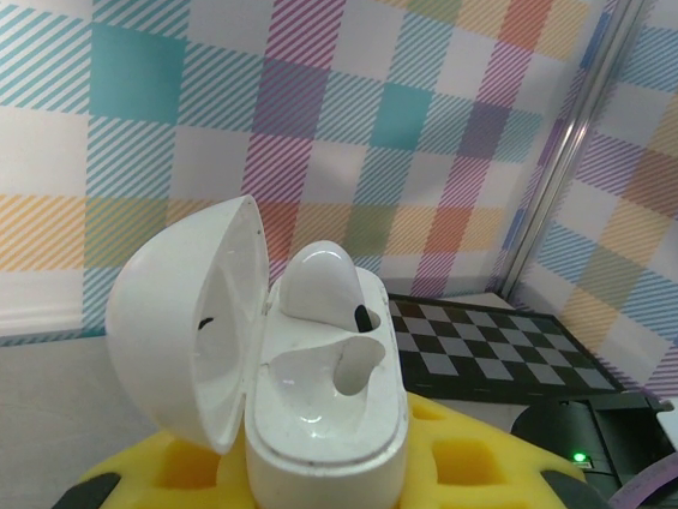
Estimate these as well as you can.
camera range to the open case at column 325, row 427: 5.7 cm
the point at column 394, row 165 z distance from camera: 69.5 cm
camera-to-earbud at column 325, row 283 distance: 7.4 cm
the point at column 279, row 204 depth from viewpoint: 62.3 cm
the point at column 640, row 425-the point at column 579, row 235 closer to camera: the point at column 640, row 425
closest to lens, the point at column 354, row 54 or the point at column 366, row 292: the point at column 366, row 292
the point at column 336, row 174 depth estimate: 64.9 cm
